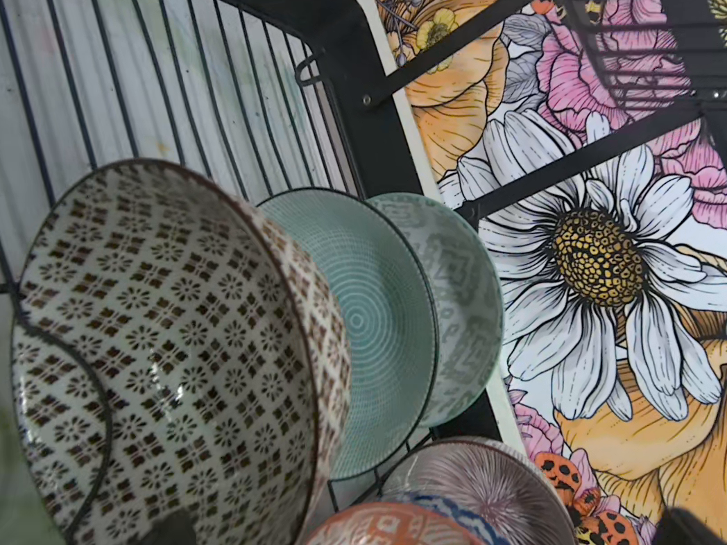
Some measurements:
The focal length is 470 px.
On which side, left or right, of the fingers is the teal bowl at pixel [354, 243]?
Left for the teal bowl at pixel [354, 243].

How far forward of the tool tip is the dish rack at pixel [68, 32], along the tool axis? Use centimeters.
About 17.2 cm.

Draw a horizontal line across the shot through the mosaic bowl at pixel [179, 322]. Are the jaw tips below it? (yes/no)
Yes.

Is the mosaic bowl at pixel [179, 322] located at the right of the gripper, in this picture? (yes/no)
no

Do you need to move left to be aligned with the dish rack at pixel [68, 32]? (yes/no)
yes

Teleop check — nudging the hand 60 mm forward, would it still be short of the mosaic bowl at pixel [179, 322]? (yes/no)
yes

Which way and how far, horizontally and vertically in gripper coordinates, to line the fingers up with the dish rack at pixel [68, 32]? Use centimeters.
Move 15.8 cm left and 8.3 cm up.

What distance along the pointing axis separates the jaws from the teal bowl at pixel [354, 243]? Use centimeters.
11.5 cm.

